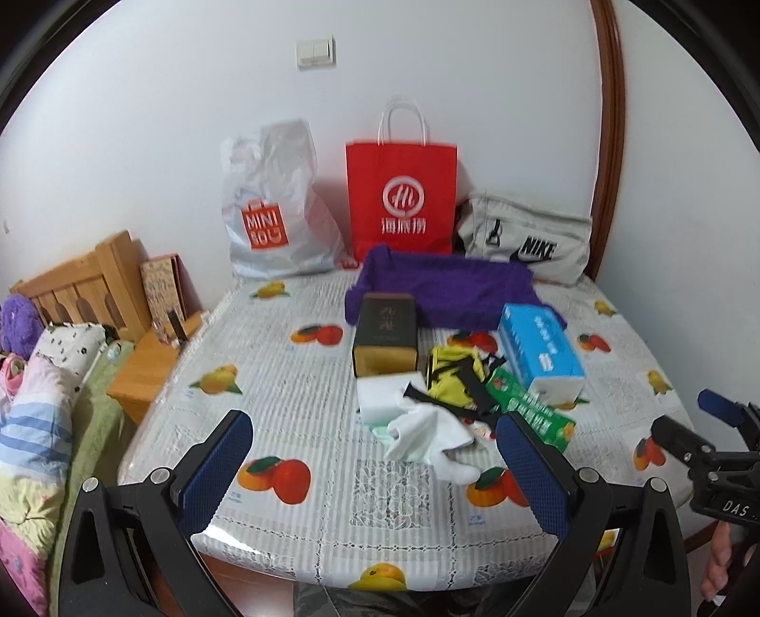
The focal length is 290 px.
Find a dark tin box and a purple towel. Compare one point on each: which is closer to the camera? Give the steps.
Dark tin box: at (385, 335), depth ≈ 36.0 cm
Purple towel: at (446, 285), depth ≈ 57.0 cm
Compare the depths: 36.0 < 57.0
Closer to the camera: dark tin box
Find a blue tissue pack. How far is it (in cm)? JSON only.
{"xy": [539, 349], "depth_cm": 33.9}
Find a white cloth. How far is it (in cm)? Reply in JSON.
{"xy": [427, 434], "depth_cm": 26.2}
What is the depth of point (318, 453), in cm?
29.8
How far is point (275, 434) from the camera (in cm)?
31.5
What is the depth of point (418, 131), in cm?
56.8
